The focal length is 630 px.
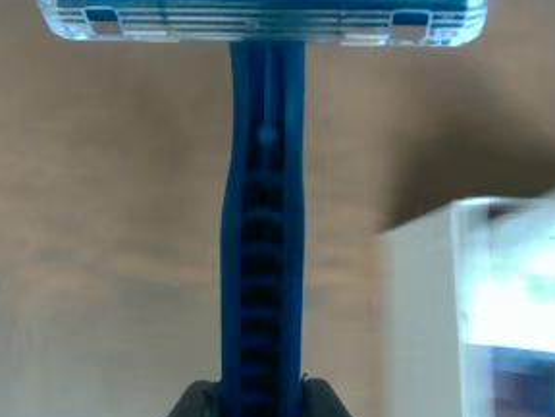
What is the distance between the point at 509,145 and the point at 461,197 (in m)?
0.053

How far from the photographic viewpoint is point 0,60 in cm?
33.8

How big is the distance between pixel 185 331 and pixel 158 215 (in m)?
0.064

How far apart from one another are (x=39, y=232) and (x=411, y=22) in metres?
0.285

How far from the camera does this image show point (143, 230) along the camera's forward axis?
33.6 centimetres

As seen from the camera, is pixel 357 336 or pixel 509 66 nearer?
pixel 357 336

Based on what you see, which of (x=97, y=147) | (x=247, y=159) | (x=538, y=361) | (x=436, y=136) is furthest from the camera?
(x=436, y=136)

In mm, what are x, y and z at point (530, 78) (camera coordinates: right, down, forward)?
(170, -88, 426)

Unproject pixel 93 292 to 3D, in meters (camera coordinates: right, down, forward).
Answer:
(-0.096, 0.043, 0.322)

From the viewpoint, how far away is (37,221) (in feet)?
1.060

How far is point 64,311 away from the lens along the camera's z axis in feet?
1.037

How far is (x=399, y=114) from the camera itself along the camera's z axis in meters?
0.393

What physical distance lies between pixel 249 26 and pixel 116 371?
0.271 meters

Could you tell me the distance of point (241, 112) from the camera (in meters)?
0.081

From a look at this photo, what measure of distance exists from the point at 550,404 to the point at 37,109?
0.333 meters

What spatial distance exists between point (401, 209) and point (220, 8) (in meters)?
0.311

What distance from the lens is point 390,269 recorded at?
351 mm

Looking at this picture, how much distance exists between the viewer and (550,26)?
0.441m

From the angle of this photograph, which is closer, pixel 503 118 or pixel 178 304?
pixel 178 304

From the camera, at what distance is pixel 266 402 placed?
82mm

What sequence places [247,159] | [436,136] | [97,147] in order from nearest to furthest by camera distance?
[247,159], [97,147], [436,136]

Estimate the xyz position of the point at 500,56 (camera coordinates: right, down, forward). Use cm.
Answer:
(14.9, -10.2, 42.3)

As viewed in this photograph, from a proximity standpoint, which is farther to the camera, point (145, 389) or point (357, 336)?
point (357, 336)
